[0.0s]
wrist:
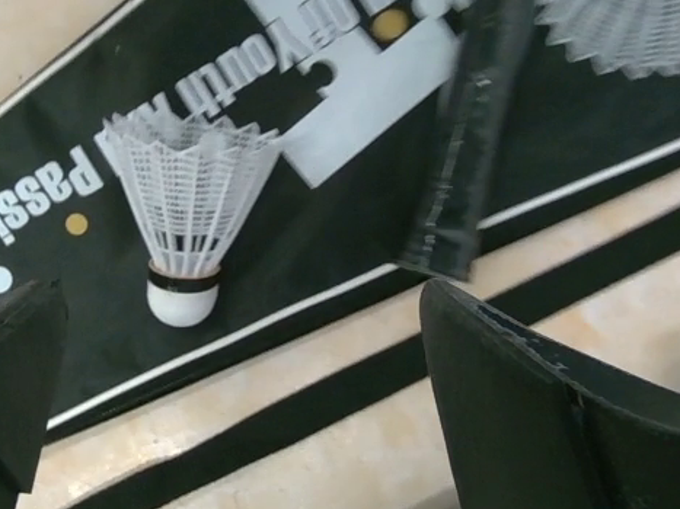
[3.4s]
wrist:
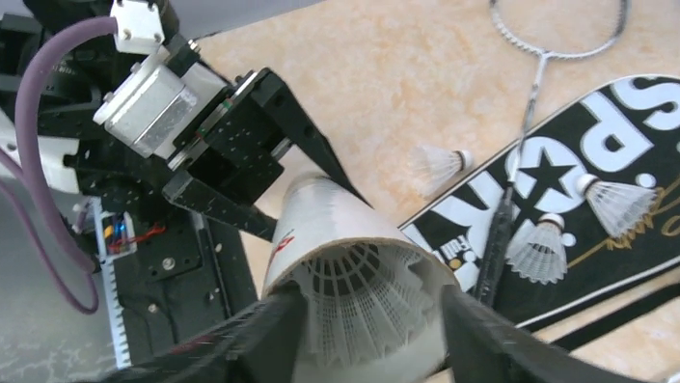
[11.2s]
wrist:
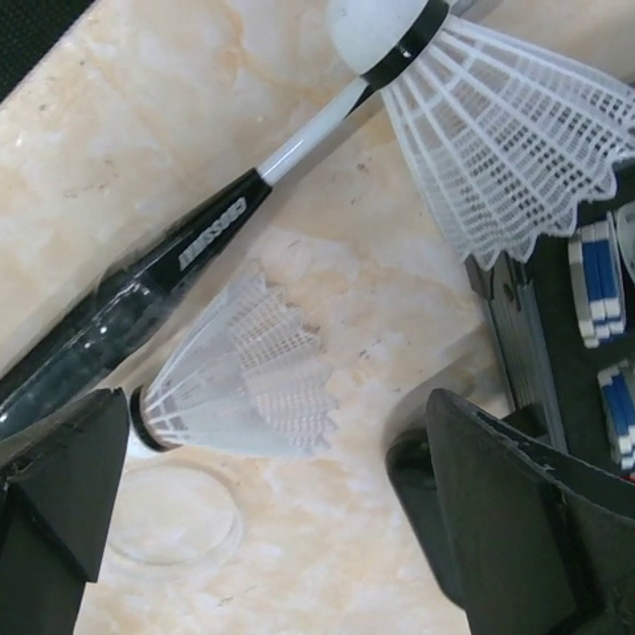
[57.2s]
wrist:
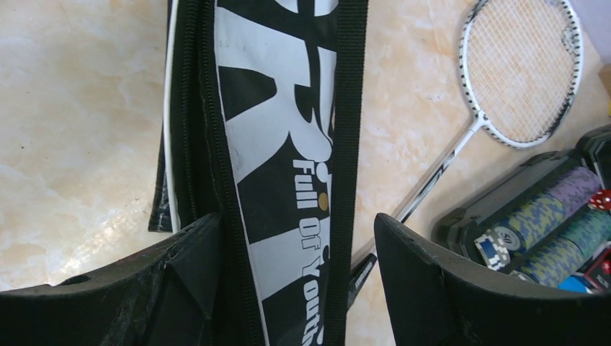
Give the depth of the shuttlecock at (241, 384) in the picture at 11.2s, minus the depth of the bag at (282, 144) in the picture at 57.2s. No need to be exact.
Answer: 5 centimeters
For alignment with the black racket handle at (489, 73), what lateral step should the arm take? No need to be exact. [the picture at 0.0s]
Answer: 9 centimeters to the right
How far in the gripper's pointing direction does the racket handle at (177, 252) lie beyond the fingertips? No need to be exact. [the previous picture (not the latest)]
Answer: ~5 centimeters
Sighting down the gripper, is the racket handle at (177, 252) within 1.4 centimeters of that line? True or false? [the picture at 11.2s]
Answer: false
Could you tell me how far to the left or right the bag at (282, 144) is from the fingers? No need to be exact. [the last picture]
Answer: 1 centimeter to the left
